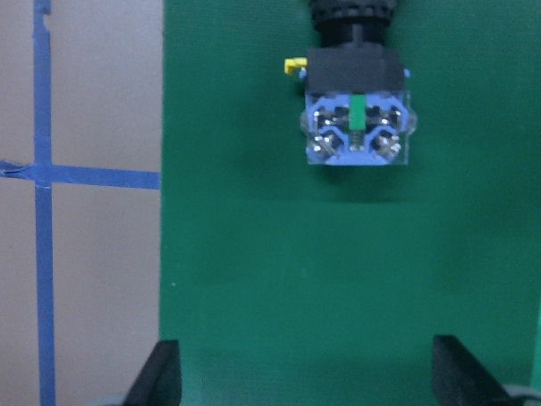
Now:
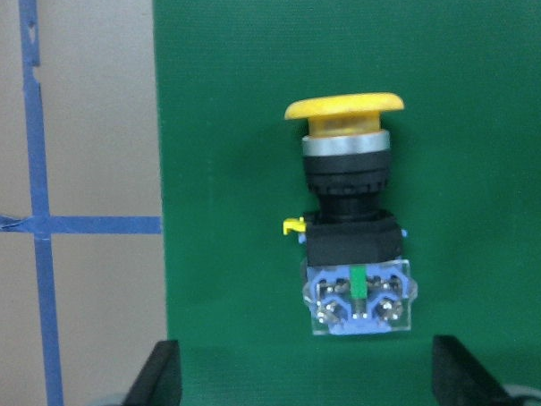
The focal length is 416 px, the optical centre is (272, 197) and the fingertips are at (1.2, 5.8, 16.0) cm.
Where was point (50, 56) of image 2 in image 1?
[61, 5]
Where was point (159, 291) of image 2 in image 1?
[156, 256]
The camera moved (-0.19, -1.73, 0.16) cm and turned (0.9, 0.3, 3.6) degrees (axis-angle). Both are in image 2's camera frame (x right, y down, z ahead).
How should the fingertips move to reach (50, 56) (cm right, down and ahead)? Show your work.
In image 1: (61, 5)
Lens distortion: small
With the camera's turn undone = (61, 5) rotated by (-0.9, -0.3, -3.6) degrees = (48, 26)
Shift in y = 26 - 56 = -30 px
Pixels from centre = 26 - 197 = -171 px
Depth = (focal length · move down - pixels from centre · move ahead) / shift = (416 · (-1.73) - (-171) · 0.16) / (-30) = (-719.68 - (-27.36)) / (-30) = -692.32 / (-30) = 23.1 cm
Right of the camera = (x - centre x) · depth / focal length = (50 - 272) · 23.1 / 416 = -12.3 cm
Down from the camera = (y - centre y) · depth / focal length = (56 - 197) · 23.1 / 416 = -7.8 cm
Offset = (right, down, depth) - fingertips = (-12.3, -7.8, 23.1) - (1.2, 5.8, 16.0) = (-13.5, -13.6, 7.1) cm
Between the fingers? no
